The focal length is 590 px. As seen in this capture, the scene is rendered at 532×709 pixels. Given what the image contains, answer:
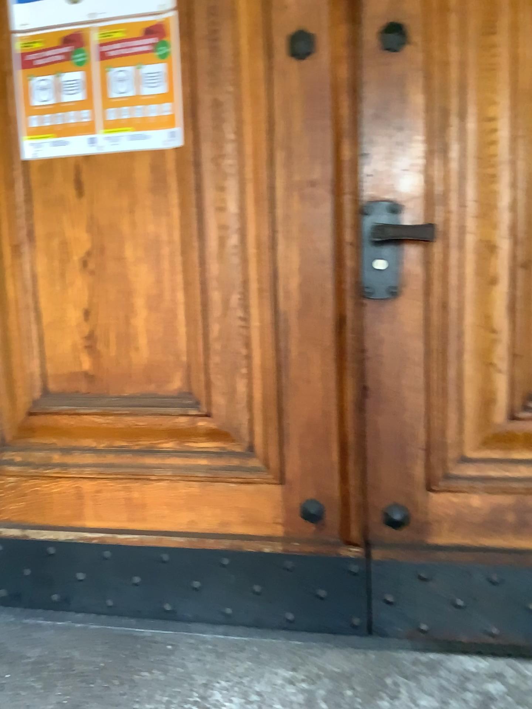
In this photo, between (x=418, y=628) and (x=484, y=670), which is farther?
(x=418, y=628)

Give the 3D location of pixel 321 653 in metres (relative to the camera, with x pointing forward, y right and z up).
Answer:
(1.39, 0.13, -0.72)

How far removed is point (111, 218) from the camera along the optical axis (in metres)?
1.46

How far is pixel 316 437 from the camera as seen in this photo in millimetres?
1442

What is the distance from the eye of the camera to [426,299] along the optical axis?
135cm

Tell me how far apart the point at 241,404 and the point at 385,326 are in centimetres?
40

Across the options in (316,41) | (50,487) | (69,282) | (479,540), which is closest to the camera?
(316,41)

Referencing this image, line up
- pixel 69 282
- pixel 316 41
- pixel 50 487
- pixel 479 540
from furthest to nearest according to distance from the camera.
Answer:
pixel 50 487 → pixel 69 282 → pixel 479 540 → pixel 316 41

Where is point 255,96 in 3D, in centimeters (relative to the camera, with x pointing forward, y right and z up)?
(135, -2, 57)

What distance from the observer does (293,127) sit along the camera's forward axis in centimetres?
135

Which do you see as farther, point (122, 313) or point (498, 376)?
point (122, 313)

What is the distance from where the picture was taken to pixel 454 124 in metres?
1.29

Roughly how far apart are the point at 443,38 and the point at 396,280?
0.52 m

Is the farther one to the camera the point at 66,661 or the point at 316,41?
the point at 66,661

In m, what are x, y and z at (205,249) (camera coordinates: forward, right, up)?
(1.41, -0.14, 0.23)

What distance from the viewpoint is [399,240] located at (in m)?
1.35

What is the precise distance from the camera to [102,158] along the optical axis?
1.44 meters

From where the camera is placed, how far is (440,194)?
1.31 meters

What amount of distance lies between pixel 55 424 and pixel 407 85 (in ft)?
3.93

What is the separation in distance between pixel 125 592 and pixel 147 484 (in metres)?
0.31

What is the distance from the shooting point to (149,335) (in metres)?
1.48

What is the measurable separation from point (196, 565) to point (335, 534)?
37 cm

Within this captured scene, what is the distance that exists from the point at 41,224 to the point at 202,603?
1060mm
